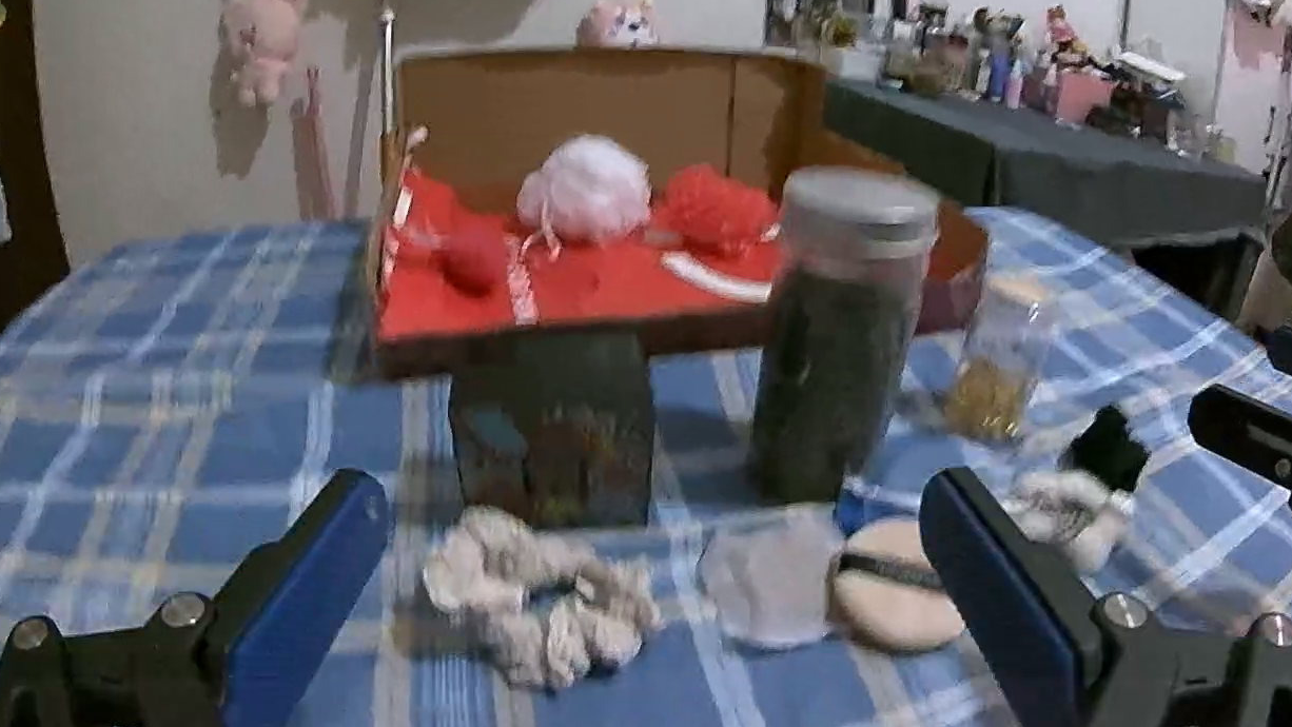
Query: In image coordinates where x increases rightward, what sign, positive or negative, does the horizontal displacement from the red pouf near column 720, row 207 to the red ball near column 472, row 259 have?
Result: Negative
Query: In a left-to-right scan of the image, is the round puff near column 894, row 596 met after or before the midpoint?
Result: After
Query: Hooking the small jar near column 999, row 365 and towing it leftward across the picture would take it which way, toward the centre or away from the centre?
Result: Toward the centre
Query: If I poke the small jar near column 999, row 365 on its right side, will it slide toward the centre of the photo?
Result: Yes
